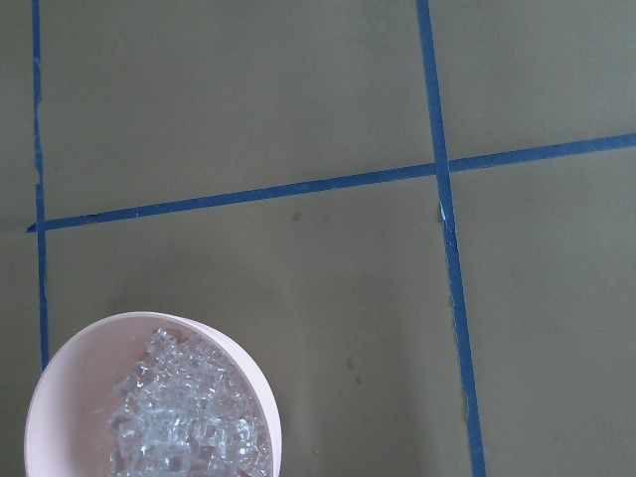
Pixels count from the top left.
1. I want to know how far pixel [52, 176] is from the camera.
18.9 in
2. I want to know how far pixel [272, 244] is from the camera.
16.4 in
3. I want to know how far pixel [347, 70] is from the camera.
16.2 in
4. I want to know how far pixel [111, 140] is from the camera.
18.3 in
